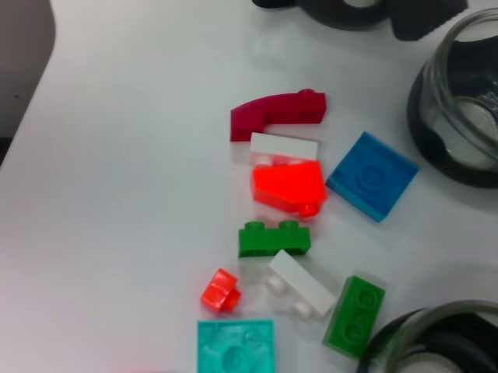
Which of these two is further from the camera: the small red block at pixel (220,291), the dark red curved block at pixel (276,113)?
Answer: dark red curved block
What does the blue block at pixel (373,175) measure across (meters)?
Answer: 0.031
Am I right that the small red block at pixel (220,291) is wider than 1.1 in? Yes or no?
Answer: no
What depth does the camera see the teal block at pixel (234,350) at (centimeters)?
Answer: 19.3
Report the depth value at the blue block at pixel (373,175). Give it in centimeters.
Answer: 22.3
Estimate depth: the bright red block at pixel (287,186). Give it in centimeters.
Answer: 21.3
